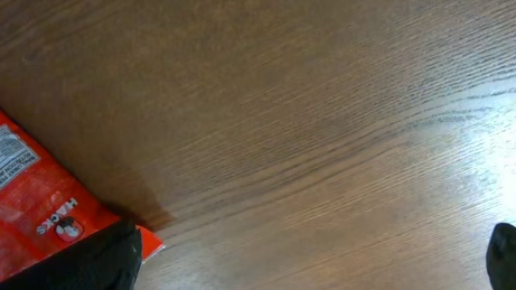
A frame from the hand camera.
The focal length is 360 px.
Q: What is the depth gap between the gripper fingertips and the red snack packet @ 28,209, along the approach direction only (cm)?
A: 12 centimetres
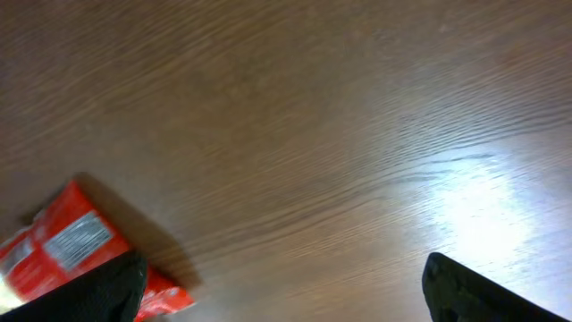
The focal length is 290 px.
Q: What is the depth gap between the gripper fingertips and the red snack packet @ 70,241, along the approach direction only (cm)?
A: 13 centimetres
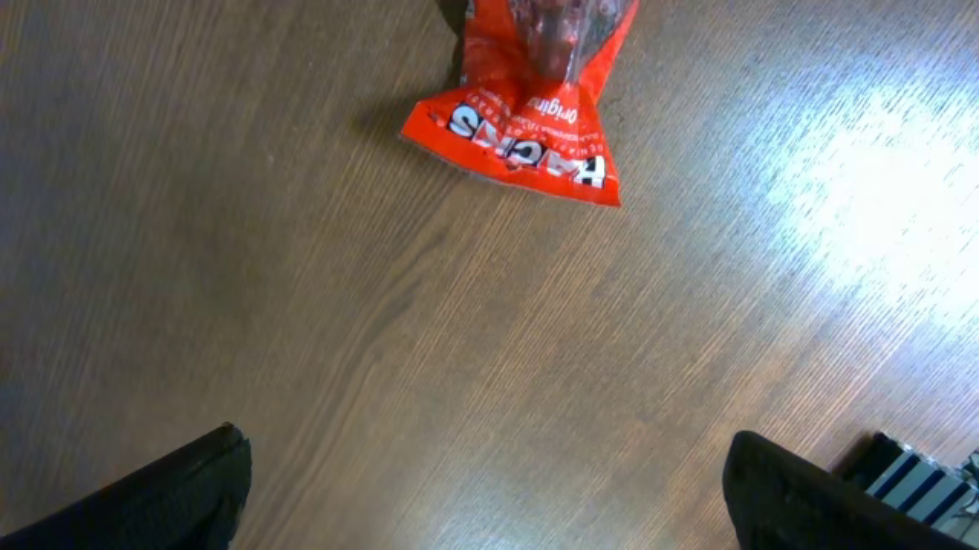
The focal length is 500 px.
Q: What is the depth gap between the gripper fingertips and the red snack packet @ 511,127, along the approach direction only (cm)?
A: 18 centimetres
